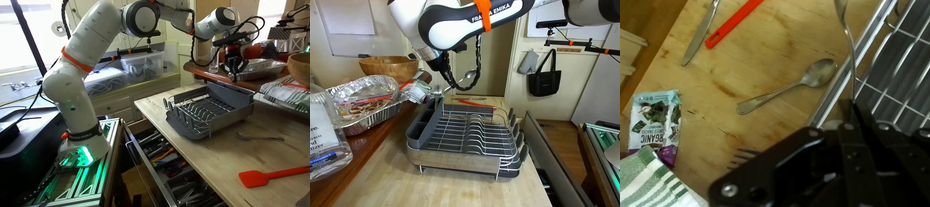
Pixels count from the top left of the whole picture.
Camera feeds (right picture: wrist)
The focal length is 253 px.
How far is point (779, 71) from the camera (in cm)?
44.9
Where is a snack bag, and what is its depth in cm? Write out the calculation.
Location: (655, 119)
Endpoints: (629, 123), (680, 129)
Span in pixels = √((680 − 629)² + (129 − 123)²) = 51 px
True span ≈ 9.0 cm
Distance from the camera = focal length × true span ÷ span in pixels = 253 × 9.0 ÷ 51 = 44.6 cm
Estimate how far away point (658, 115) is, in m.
0.453
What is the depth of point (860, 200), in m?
0.072
